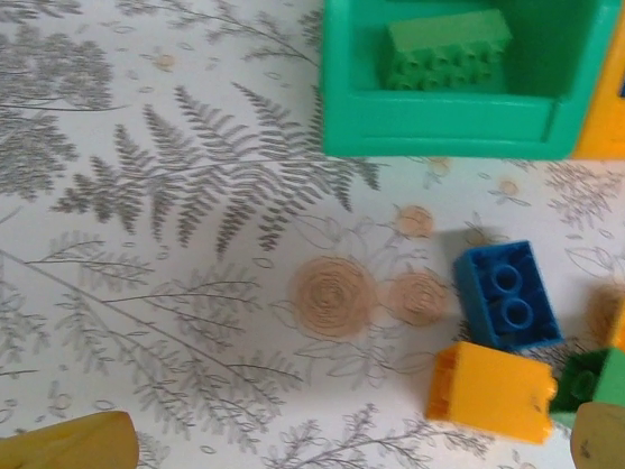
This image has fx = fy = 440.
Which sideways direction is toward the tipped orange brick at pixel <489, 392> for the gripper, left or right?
Right
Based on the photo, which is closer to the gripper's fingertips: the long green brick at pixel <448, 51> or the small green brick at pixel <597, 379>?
The small green brick
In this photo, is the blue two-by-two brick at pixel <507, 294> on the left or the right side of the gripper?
Right
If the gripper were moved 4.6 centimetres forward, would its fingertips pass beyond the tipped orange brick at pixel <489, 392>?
No
